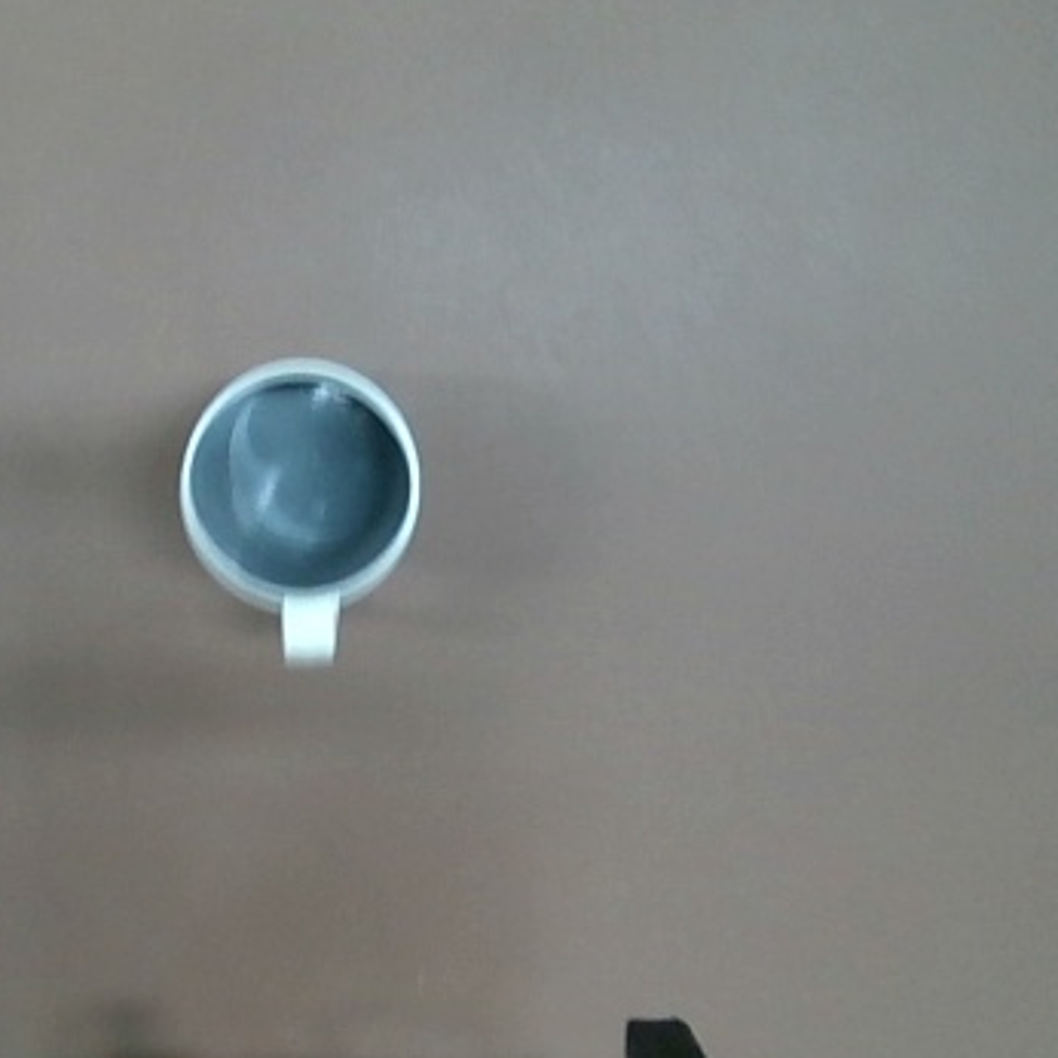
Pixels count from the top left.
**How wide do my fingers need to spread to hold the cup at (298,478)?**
About 9.2 cm

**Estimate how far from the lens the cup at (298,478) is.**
About 49.2 cm

